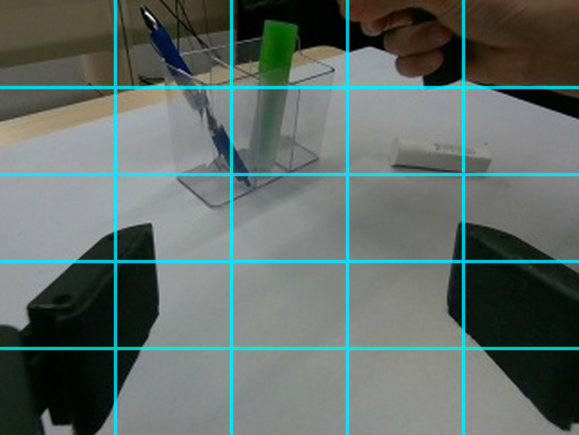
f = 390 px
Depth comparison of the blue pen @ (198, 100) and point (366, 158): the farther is point (366, 158).
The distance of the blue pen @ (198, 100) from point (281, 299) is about 0.142 m.
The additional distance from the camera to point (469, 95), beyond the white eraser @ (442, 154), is 0.163 m.
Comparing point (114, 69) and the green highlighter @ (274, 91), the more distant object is point (114, 69).
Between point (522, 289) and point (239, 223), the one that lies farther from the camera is point (239, 223).
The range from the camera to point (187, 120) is 0.281 m.
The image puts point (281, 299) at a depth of 0.249 m.
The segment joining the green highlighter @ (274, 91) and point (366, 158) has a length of 0.141 m.
